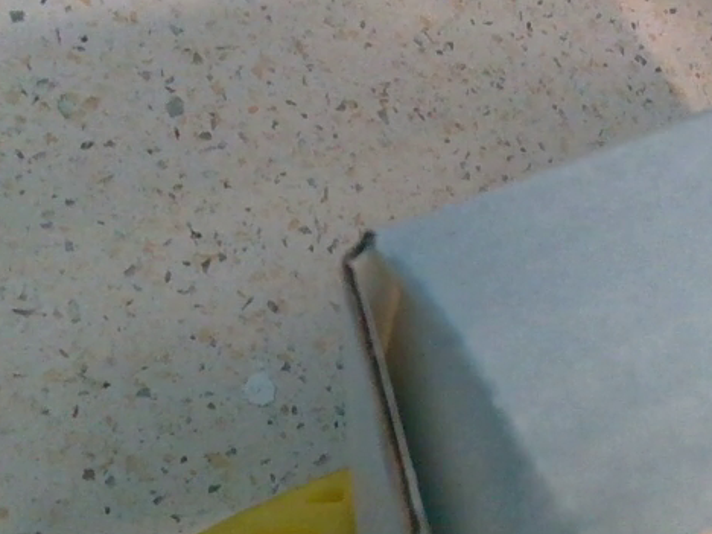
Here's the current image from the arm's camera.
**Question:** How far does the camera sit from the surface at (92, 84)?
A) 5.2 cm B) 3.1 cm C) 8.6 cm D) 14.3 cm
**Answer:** D)

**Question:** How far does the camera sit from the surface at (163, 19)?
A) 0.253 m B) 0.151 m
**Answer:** B)

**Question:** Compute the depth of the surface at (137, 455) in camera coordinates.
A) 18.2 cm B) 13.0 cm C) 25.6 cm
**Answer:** B)

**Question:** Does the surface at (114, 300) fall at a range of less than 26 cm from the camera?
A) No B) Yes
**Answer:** B)

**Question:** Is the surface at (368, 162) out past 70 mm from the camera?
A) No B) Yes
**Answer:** B)

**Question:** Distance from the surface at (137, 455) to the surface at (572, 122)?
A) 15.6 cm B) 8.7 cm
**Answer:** A)

